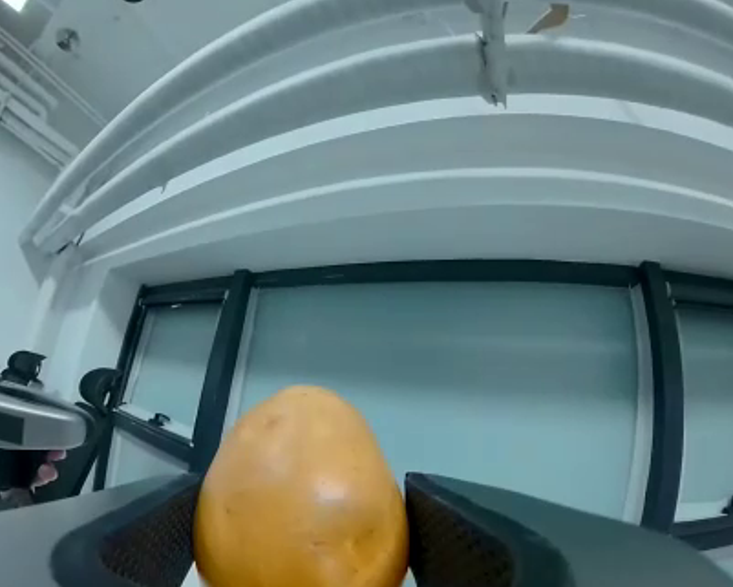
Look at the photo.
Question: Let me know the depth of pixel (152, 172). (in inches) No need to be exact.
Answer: Looks like 36 in.

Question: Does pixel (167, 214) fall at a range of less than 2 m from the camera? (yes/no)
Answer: Yes.

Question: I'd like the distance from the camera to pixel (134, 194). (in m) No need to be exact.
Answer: 1.00 m or so.

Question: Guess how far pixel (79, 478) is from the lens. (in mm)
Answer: Estimated at 455 mm.

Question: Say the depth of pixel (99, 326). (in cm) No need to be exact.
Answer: Its depth is about 120 cm.

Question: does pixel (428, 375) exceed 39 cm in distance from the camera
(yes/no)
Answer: Yes.

